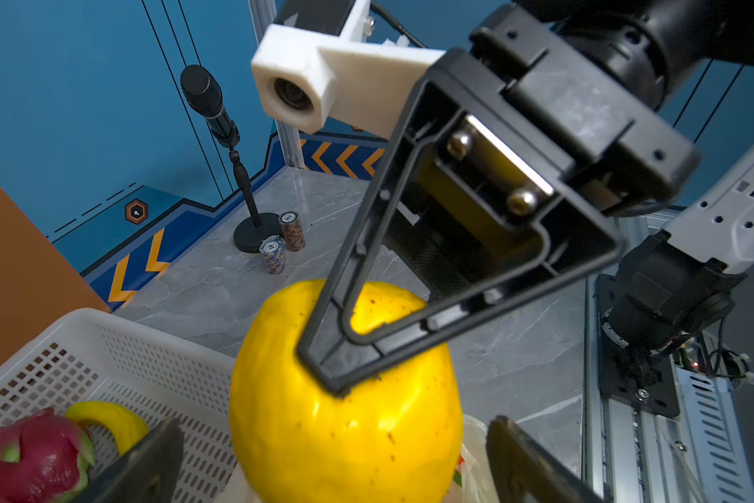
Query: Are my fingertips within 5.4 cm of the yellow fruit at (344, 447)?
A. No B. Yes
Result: B.
